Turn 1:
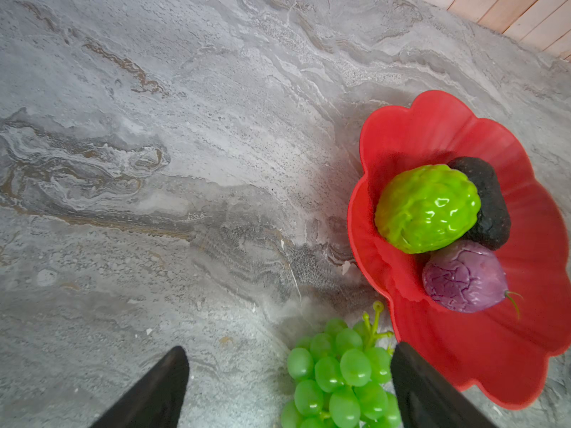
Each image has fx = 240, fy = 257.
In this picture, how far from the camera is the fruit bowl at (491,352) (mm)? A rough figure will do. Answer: Looks like 202 mm.
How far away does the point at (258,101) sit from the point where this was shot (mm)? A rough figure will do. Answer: The depth is 234 mm.
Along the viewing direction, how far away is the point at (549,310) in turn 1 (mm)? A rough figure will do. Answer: Somewhere near 222 mm.
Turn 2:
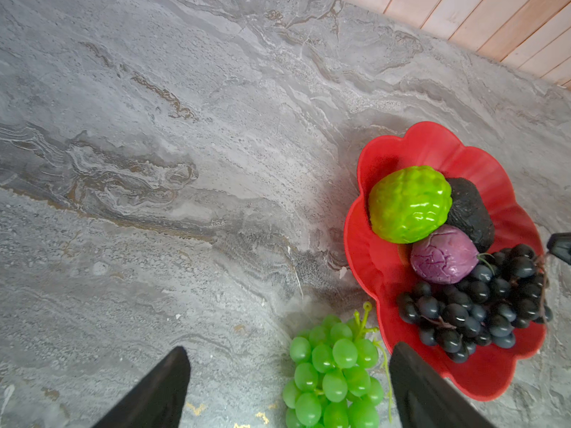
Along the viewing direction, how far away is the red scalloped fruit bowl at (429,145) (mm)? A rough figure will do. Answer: Around 276 mm.
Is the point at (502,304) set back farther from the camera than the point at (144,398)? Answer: yes
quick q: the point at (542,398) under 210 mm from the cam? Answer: no
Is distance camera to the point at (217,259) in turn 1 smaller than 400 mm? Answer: yes
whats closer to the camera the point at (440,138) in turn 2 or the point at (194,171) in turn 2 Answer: Closer: the point at (194,171) in turn 2
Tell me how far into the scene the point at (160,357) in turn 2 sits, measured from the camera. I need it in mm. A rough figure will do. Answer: I'd say 189 mm.
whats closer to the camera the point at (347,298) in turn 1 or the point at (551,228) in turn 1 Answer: Looks like the point at (347,298) in turn 1.
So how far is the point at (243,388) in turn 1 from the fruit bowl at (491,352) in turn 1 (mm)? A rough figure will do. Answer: Around 211 mm, point to point.
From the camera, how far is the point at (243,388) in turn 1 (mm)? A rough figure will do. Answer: Estimated at 169 mm.
